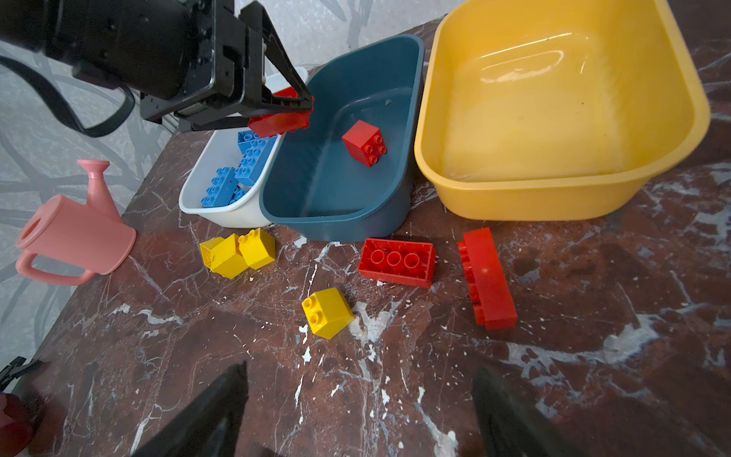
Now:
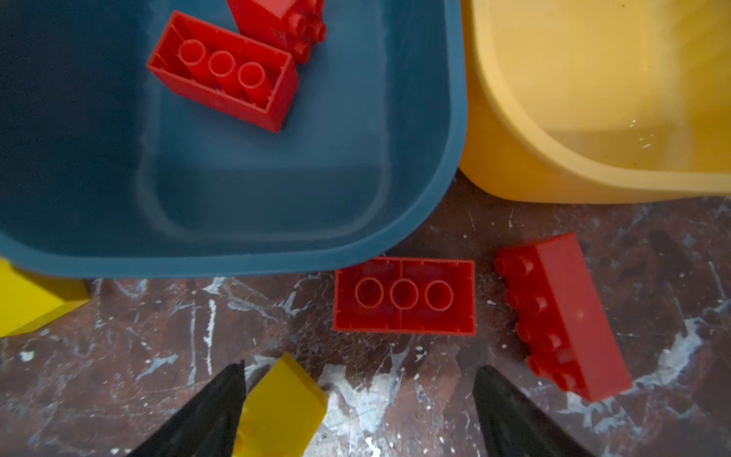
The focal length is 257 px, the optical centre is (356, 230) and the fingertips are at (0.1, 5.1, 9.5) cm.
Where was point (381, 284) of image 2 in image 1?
[383, 253]
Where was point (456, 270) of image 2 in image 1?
[422, 249]
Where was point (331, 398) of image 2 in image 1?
[356, 319]
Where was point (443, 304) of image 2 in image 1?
[413, 265]
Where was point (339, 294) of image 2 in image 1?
[364, 256]
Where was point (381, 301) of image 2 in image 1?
[382, 261]
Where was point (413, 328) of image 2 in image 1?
[397, 276]
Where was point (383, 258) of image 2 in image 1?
[386, 240]
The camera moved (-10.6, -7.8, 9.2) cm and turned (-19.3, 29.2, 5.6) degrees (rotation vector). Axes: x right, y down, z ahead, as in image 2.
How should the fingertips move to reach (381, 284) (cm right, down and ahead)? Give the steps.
Same point in image 1: (383, 253)
Lens distortion: small
Corrected for the turn = (383, 253) rotated by (19.3, -29.2, -5.6) degrees = (241, 165)
Disparity in x = 241 − 381 = -140 px
Pixels from centre = 241 − 356 = -115 px
Depth = (focal length × move right − pixels from centre × move ahead) / disparity = (257 × (-10.6) − (-115) × 9.2) / (-140) = (-2724.2 − (-1058)) / (-140) = -1666.2 / (-140) = 11.9 cm
Right of the camera = (x − centre x) × depth / focal length = (381 − 356) × 11.9 / 257 = 1.2 cm
Down from the camera = (y − centre y) × depth / focal length = (284 − 230) × 11.9 / 257 = 2.5 cm
From the fingertips = (right, down, depth) − fingertips = (1.2, 2.5, 11.9) − (0.1, 5.1, 9.5) = (1.1, -2.6, 2.4) cm
Is that point where the fingertips would close? no
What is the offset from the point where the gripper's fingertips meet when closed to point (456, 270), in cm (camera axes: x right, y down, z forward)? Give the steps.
Same point in image 1: (422, 249)
Lens distortion: small
Corrected for the turn = (422, 249) rotated by (19.3, -29.2, -5.6) degrees = (284, 159)
Disparity in x = 284 − 456 = -172 px
Pixels from centre = 284 − 356 = -72 px
Depth = (focal length × move right − pixels from centre × move ahead) / disparity = (257 × (-10.6) − (-72) × 9.2) / (-172) = (-2724.2 − (-662.4)) / (-172) = -2061.8 / (-172) = 12.0 cm
Right of the camera = (x − centre x) × depth / focal length = (456 − 356) × 12.0 / 257 = 4.7 cm
Down from the camera = (y − centre y) × depth / focal length = (270 − 230) × 12.0 / 257 = 1.9 cm
From the fingertips = (right, down, depth) − fingertips = (4.7, 1.9, 12.0) − (0.1, 5.1, 9.5) = (4.6, -3.2, 2.5) cm
Is that point where the fingertips would close? no
